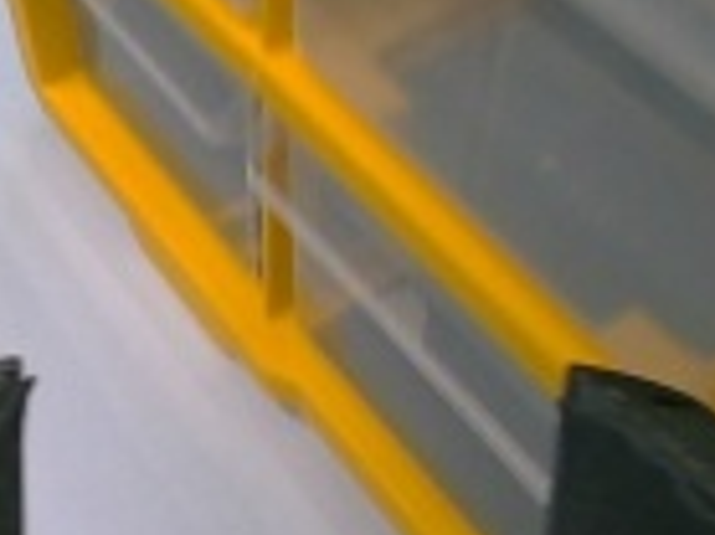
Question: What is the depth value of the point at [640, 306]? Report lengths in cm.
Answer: 18.3 cm

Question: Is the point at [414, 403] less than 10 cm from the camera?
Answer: No

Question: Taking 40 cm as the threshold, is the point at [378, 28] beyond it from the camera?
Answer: No

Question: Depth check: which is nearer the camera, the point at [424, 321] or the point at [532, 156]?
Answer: The point at [532, 156]

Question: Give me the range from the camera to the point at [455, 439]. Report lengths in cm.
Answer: 26.1 cm

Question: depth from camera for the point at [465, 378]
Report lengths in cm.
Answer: 21.9 cm

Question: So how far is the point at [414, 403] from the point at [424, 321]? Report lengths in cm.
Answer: 5.1 cm

